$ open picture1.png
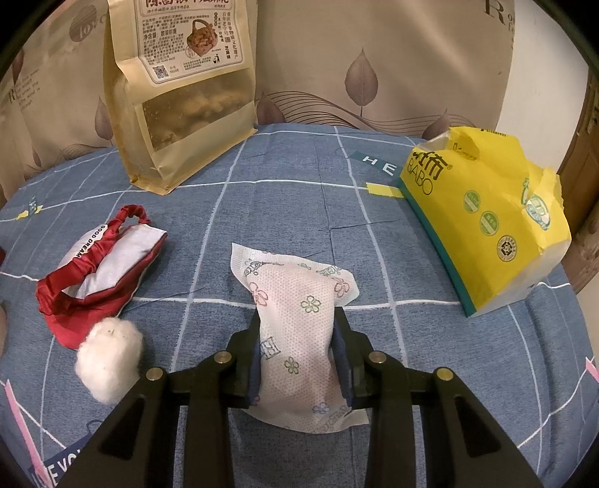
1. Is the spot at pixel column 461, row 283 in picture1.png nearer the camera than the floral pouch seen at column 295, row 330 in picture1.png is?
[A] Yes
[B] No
B
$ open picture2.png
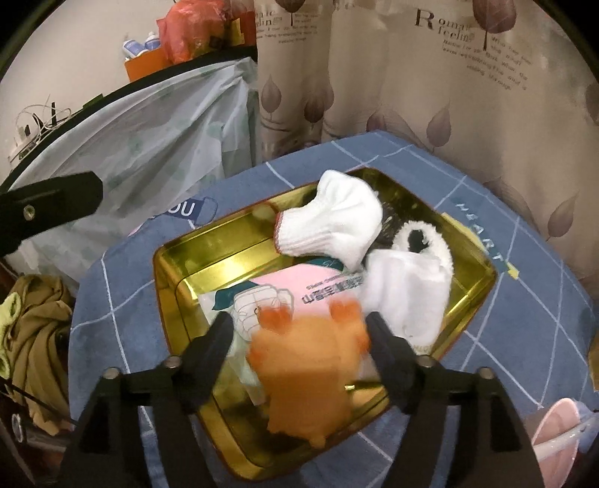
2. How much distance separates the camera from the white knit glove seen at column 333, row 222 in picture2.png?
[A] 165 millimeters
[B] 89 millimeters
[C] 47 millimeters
A
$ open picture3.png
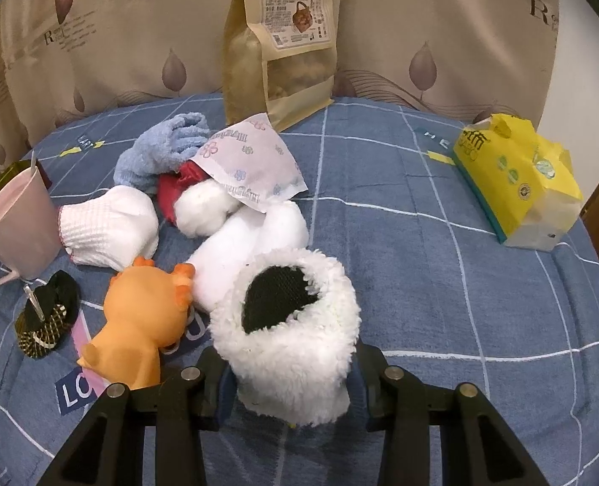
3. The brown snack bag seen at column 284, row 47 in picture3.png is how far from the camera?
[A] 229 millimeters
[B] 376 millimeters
A
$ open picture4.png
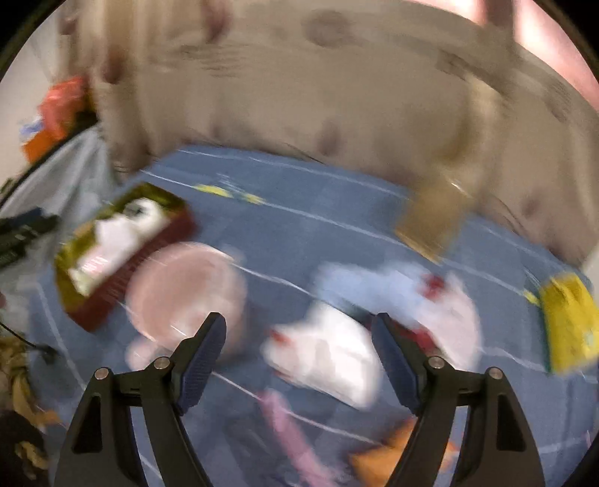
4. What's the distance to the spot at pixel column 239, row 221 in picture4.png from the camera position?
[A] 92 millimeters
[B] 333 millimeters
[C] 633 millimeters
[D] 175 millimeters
B
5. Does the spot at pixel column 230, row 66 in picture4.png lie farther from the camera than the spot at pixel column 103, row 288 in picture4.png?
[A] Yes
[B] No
A
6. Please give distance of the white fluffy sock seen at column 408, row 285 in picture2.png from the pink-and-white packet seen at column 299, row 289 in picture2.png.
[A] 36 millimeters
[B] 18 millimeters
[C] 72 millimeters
C
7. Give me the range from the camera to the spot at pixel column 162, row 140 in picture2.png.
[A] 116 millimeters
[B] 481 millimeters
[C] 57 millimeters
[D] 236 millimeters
B
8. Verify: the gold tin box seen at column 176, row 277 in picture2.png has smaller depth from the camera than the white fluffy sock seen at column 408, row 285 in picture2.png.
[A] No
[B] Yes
A
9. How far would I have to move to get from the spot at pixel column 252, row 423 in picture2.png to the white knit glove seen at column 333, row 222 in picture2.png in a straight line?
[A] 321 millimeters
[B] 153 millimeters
B
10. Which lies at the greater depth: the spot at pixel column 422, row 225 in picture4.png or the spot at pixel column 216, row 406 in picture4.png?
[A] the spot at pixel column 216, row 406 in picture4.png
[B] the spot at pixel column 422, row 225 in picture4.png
B
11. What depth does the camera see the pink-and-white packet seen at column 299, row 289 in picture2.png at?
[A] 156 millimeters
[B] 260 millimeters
A
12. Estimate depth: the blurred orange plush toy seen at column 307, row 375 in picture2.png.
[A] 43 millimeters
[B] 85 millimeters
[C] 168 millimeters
B
